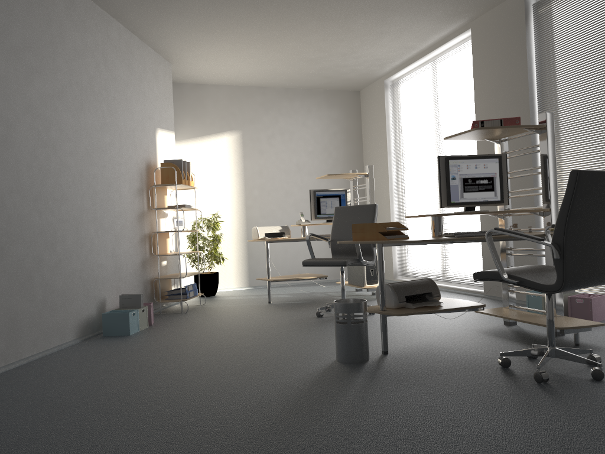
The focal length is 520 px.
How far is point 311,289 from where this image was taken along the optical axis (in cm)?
716

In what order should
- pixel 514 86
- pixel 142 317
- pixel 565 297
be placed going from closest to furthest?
pixel 565 297 → pixel 142 317 → pixel 514 86

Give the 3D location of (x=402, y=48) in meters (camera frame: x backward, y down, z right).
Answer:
(-6.42, -2.19, 1.22)

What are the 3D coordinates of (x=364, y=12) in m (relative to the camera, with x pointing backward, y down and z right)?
(-5.29, -2.17, 0.62)

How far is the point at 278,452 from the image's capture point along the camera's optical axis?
195 centimetres

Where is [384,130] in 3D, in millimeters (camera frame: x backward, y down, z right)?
(-7651, -1411, 1195)

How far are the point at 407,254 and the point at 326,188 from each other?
1623 mm

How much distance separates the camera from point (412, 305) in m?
3.38

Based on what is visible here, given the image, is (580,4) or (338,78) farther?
(338,78)

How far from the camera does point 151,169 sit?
5868 mm

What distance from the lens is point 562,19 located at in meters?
4.62

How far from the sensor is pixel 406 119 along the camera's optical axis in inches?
283

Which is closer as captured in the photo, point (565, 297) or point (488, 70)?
point (565, 297)

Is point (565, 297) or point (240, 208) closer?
point (565, 297)

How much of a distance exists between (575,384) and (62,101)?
4.08m

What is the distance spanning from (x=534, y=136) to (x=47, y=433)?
15.1 ft

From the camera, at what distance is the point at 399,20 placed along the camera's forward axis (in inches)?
219

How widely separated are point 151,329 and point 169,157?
2.49 meters

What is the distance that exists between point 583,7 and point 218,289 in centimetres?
548

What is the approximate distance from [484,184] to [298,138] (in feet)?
14.9

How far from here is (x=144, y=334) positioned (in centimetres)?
444

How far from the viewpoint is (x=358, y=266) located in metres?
6.12

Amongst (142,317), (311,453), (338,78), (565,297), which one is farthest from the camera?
(338,78)
